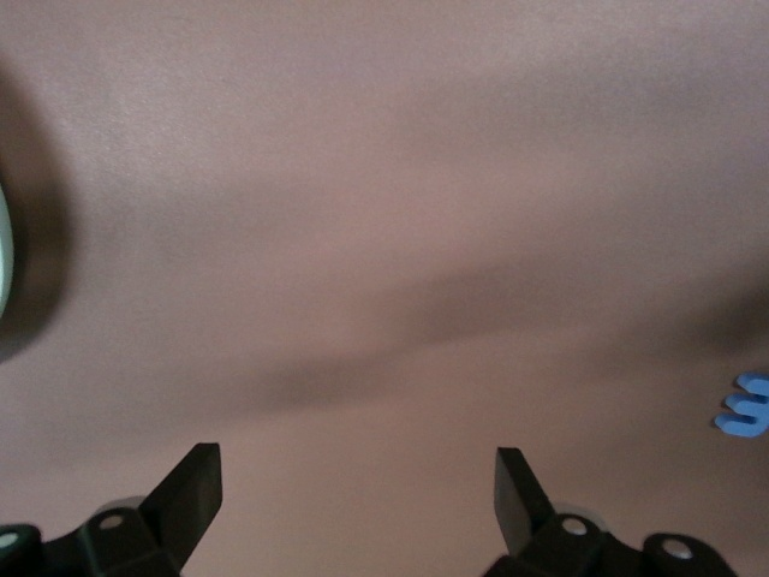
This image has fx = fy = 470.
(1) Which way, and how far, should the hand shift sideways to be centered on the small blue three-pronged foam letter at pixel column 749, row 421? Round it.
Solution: 0.21 meters to the right
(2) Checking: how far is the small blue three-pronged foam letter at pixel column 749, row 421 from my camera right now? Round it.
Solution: 0.26 meters
